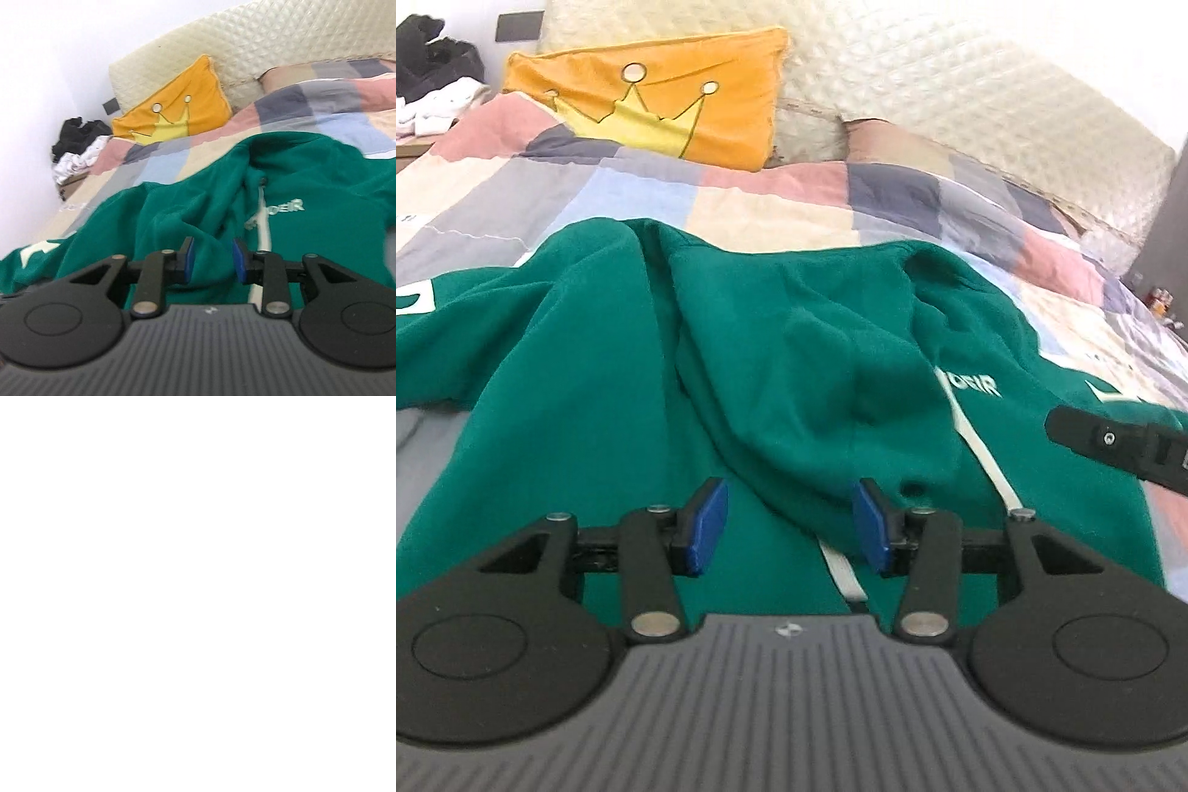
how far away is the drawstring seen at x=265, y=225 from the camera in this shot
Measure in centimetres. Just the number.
29.9

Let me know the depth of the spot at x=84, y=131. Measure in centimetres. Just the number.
135.7

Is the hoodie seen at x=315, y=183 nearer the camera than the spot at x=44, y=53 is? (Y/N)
Y

